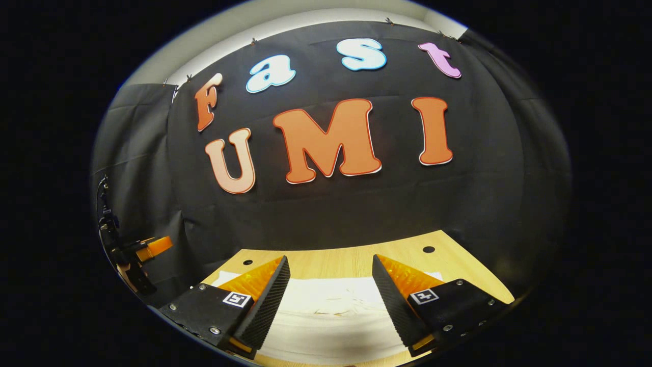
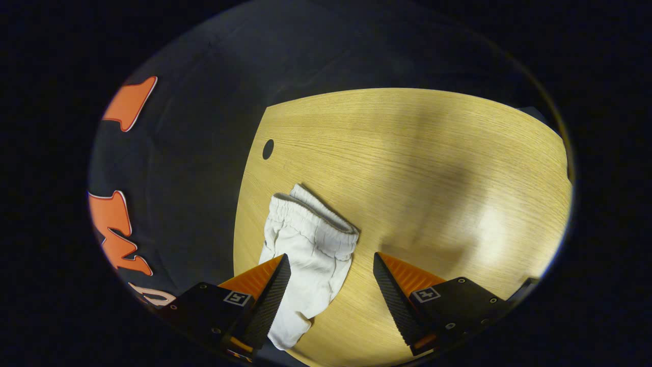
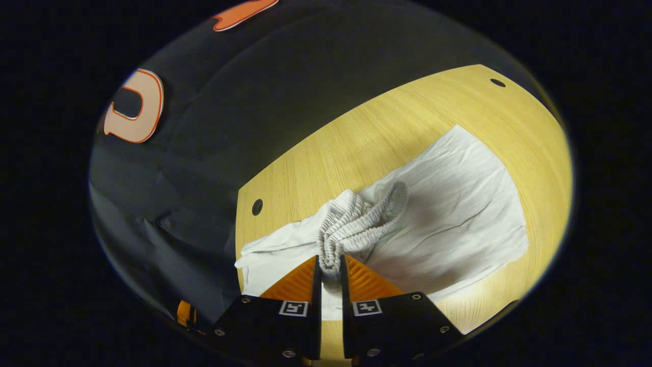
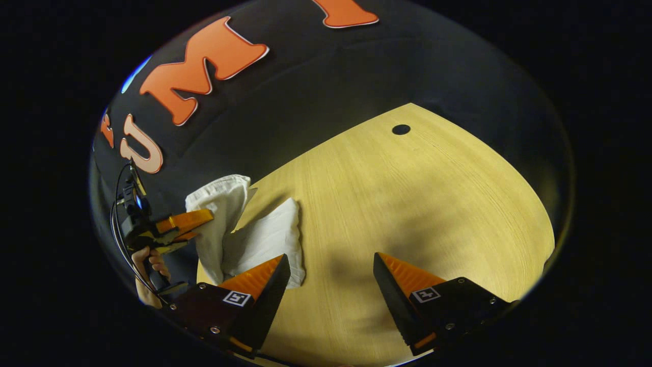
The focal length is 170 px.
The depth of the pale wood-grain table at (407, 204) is 26.3 cm.
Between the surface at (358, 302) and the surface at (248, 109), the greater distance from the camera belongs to the surface at (248, 109).
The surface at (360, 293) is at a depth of 20.8 cm.
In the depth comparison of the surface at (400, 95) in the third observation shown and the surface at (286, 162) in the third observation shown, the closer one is the surface at (400, 95) in the third observation shown.
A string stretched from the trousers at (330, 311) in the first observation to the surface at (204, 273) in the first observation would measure 78.4 cm.
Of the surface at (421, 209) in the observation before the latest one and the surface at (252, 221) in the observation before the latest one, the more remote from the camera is the surface at (252, 221) in the observation before the latest one.
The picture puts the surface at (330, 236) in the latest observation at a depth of 31.3 cm.
